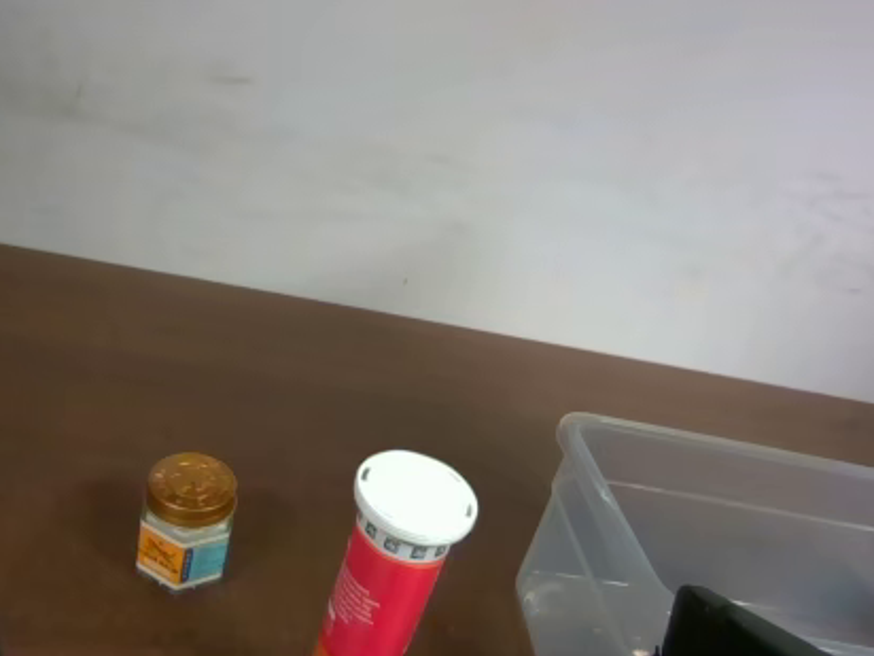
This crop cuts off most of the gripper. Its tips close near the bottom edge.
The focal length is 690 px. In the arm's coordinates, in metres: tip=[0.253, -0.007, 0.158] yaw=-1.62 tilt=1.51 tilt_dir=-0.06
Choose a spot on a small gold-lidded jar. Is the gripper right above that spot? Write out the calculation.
Small gold-lidded jar: at (191, 480)
Spot straight below the gripper: below the picture
Gap right in the picture ≈ -0.037 m
Gap up in the picture ≈ 0.174 m
Picture right, in the arm's axes = (cos(yaw), sin(yaw)) = (cos(-1.62), sin(-1.62)) = (-0.049, -0.999)
Picture up, in the arm's axes = (-sin(yaw), cos(yaw)) = (0.999, -0.049)
Move = gap right × picture right + gap up × picture up = -0.037 × (-0.049, -0.999) + 0.174 × (0.999, -0.049) = (0.176, 0.028) m
New position = tip + move = (0.253, -0.007) + (0.176, 0.028) = (0.429, 0.021) m
Distance to move = √(0.176² + 0.028²) = 0.178 m
Lined up (within 0.02 m)? 0.178 ≥ 0.02, so no
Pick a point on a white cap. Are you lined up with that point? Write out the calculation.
White cap: at (412, 495)
Spot straight below the gripper: below the picture
Gap right in the picture ≈ 0.029 m
Gap up in the picture ≈ 0.078 m
Picture right, in the arm's axes = (cos(yaw), sin(yaw)) = (cos(-1.62), sin(-1.62)) = (-0.049, -0.999)
Picture up, in the arm's axes = (-sin(yaw), cos(yaw)) = (0.999, -0.049)
Move = gap right × picture right + gap up × picture up = 0.029 × (-0.049, -0.999) + 0.078 × (0.999, -0.049) = (0.077, -0.033) m
New position = tip + move = (0.253, -0.007) + (0.077, -0.033) = (0.330, -0.040) m
Distance to move = √(0.077² + (-0.033)²) = 0.084 m
Lined up (within 0.02 m)? 0.084 ≥ 0.02, so no
